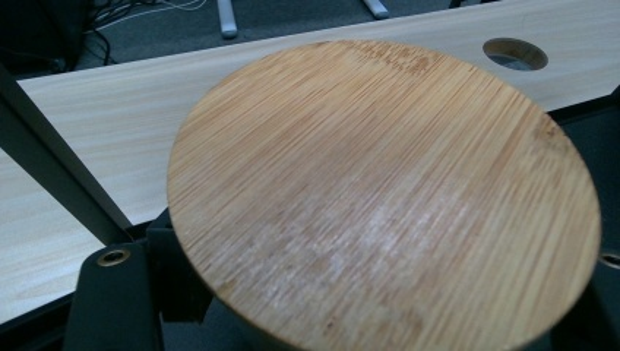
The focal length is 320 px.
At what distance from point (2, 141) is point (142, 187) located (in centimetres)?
9.7

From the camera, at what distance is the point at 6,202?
0.562 ft

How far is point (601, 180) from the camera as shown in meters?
0.160

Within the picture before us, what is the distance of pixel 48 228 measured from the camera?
0.161 m

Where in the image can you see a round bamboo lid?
(380, 198)

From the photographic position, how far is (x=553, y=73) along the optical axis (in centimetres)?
24.3

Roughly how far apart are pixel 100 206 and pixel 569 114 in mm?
243

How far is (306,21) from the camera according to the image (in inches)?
61.16

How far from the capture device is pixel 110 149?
195 mm

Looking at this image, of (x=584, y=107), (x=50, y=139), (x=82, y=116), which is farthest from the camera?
(x=82, y=116)

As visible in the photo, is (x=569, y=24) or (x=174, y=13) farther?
(x=174, y=13)

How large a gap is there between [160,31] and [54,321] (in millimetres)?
1620

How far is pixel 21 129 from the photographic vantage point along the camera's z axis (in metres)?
0.082

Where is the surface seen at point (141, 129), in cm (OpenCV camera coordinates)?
(-11.0, -3.0, 20.5)

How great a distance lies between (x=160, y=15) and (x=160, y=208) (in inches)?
68.04

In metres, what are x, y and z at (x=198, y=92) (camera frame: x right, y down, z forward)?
(-0.081, -0.060, 0.228)

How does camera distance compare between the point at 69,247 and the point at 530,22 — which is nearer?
the point at 69,247

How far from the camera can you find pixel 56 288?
0.469 ft
